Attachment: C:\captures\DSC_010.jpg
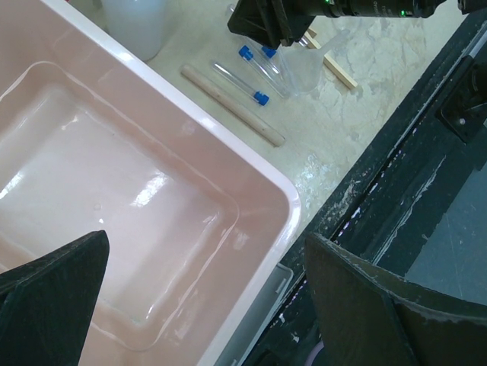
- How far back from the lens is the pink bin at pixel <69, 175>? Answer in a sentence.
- The camera is 34 cm from the pink bin at pixel <69, 175>.
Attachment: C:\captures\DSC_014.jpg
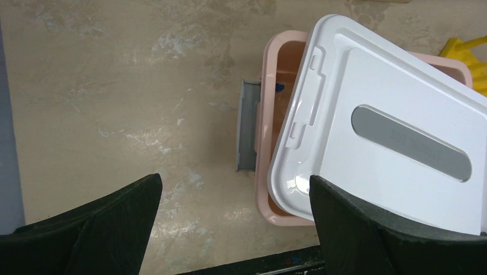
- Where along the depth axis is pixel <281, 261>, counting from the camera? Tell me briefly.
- Estimated at 43 cm.
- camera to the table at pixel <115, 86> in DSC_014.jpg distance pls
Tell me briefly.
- Roughly 36 cm from the viewpoint.
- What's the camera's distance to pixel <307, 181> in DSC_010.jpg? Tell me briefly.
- Depth: 43 cm.
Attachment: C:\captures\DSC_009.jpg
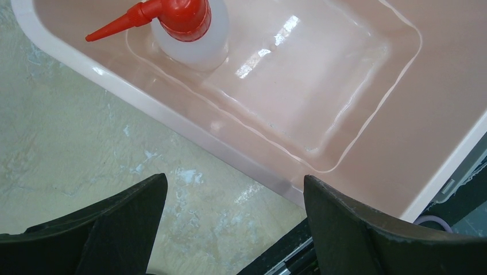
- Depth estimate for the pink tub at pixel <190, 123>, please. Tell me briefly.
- Roughly 15 cm from the viewpoint.
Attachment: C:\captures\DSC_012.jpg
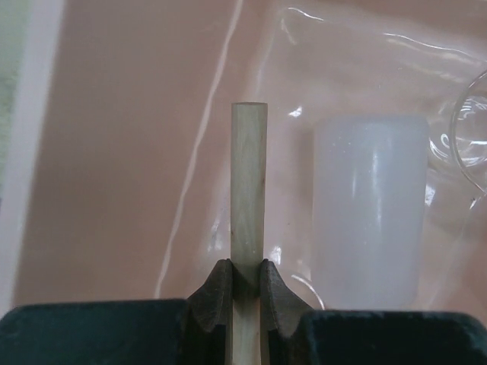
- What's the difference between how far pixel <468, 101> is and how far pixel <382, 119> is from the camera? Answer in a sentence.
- Depth difference is 3 cm.
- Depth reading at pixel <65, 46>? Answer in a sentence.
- It's 9 cm away.
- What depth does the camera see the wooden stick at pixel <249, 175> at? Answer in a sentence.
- It's 13 cm away.
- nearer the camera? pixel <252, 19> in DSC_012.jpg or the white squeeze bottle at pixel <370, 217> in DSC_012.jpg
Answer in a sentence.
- The white squeeze bottle at pixel <370, 217> in DSC_012.jpg is in front.
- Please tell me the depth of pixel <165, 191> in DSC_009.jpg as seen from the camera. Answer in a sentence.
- Its depth is about 14 cm.
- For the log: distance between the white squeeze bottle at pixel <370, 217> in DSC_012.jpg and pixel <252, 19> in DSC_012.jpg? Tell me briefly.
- Approximately 15 cm.
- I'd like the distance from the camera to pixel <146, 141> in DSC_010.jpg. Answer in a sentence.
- I'd estimate 36 cm.
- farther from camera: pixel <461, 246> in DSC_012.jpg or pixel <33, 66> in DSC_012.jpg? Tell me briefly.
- Pixel <461, 246> in DSC_012.jpg.
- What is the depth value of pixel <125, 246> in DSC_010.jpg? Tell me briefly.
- 35 cm.
